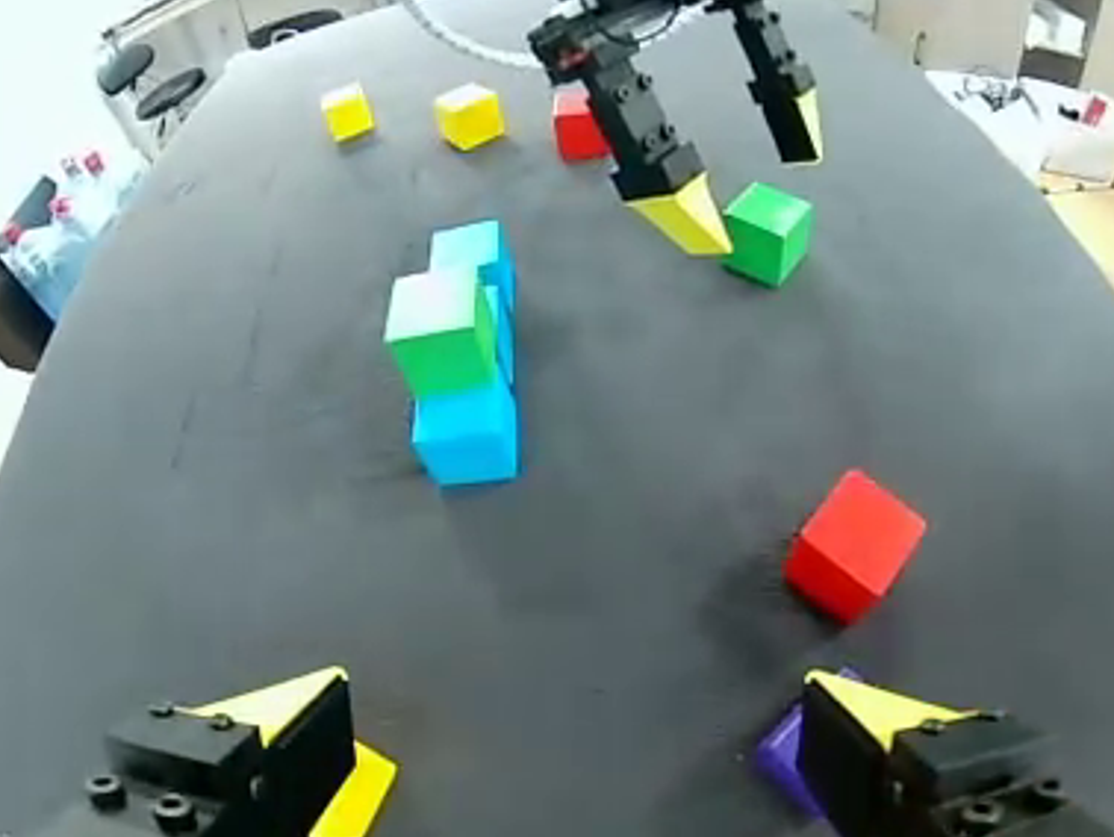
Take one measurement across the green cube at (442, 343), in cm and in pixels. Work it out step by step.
Real size ≈ 4.1 cm
Edge pixels: (429, 271), (451, 390)
Size in pixels = √((451 - 429)² + (390 - 271)²) = 121 px
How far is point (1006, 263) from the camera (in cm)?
25.4
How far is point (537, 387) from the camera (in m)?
0.243
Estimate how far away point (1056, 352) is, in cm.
22.2
